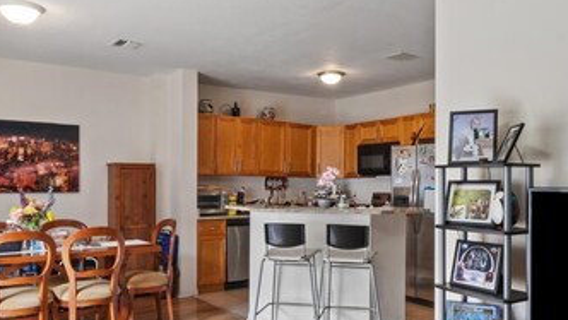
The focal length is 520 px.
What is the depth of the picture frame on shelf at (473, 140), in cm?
260.4
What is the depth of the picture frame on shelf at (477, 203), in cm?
253.3
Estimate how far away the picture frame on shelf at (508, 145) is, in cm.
251.1
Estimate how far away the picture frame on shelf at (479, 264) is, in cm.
250.0
